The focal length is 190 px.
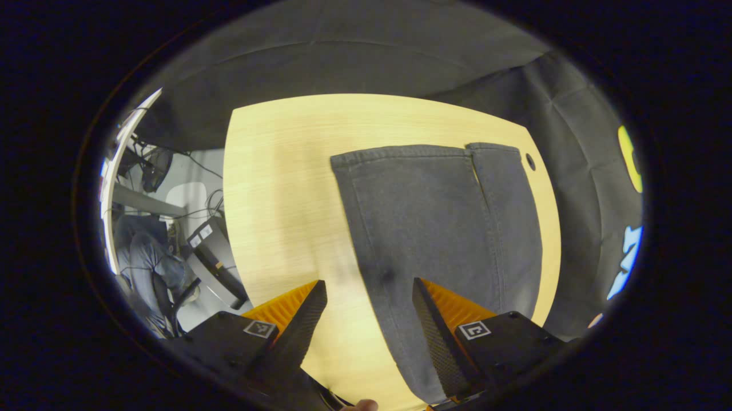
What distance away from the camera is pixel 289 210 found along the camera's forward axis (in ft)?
0.62

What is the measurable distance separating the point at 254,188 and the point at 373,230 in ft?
0.48

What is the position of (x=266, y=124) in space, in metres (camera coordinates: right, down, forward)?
(-0.132, -0.129, 0.194)

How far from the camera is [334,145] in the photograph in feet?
0.70

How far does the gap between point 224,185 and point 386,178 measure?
0.657ft

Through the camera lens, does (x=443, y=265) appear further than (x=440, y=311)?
Yes

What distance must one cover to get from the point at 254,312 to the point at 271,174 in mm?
165

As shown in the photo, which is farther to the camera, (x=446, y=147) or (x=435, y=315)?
(x=446, y=147)

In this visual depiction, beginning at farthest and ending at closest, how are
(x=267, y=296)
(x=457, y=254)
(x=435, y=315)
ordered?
(x=457, y=254), (x=267, y=296), (x=435, y=315)

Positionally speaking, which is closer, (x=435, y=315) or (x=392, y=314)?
(x=435, y=315)

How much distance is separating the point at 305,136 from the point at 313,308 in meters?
0.21

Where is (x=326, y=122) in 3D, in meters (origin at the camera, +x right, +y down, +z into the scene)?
(-0.052, -0.132, 0.216)

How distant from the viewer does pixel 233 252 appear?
16.3 cm

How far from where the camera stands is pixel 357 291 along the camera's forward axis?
0.624 feet

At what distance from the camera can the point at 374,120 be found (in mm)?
234

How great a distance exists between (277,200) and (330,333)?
0.19 metres

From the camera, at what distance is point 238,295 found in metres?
0.41

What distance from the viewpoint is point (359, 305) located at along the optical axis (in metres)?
0.19

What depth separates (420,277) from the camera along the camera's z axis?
0.21 metres

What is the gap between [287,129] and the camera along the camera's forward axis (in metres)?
0.20

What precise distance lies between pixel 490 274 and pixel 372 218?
9.18 inches

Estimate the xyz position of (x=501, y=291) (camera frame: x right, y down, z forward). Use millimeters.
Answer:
(254, 176, 239)

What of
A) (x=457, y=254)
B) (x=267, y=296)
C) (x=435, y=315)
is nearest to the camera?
(x=435, y=315)
